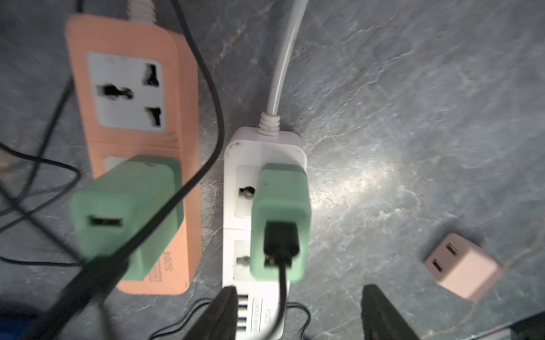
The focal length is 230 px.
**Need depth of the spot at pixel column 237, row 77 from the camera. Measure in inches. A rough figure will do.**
6 inches from the camera.

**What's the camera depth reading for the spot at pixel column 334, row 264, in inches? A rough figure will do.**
About 8 inches.

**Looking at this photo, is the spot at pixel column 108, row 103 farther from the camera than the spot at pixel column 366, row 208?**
No.

